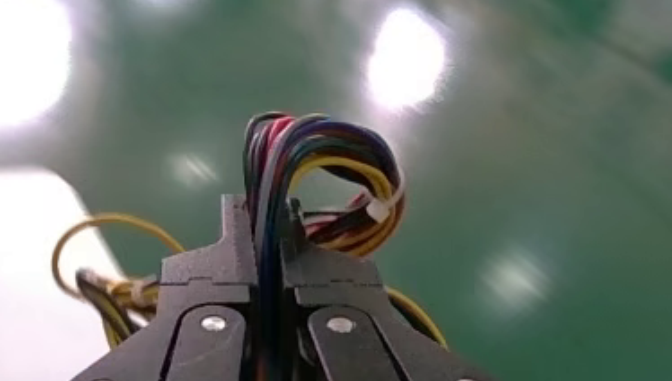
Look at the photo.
<question>Looking at this photo, is the point at (x=114, y=137) or the point at (x=6, y=360) farther from where the picture was taken?</question>
<answer>Out of the point at (x=114, y=137) and the point at (x=6, y=360), the one further from the camera is the point at (x=114, y=137).</answer>
<question>Looking at this photo, is the point at (x=56, y=326) or the point at (x=31, y=159) farther from where the picture was taken?</question>
<answer>Out of the point at (x=56, y=326) and the point at (x=31, y=159), the one further from the camera is the point at (x=31, y=159).</answer>
<question>Looking at this photo, is the point at (x=590, y=326) or the point at (x=79, y=238) farther from where the picture was taken?</question>
<answer>Out of the point at (x=590, y=326) and the point at (x=79, y=238), the one further from the camera is the point at (x=590, y=326).</answer>
<question>I'm checking: the point at (x=230, y=173) further than 100cm from the camera? Write 1 for yes and 0 for no.</question>
<answer>1</answer>
<question>What distance separates the point at (x=79, y=238) from the point at (x=56, y=326)?</question>
<answer>distance from the point at (x=79, y=238) to the point at (x=56, y=326) is roughly 19cm</answer>
<question>Find the real distance, not the image one, between the point at (x=6, y=360) and the point at (x=590, y=326).</question>
<answer>The Euclidean distance from the point at (x=6, y=360) to the point at (x=590, y=326) measures 202cm.</answer>
<question>The point at (x=31, y=159) and the point at (x=230, y=173): distance?</question>
<answer>The real-world distance between the point at (x=31, y=159) and the point at (x=230, y=173) is approximately 68cm.</answer>
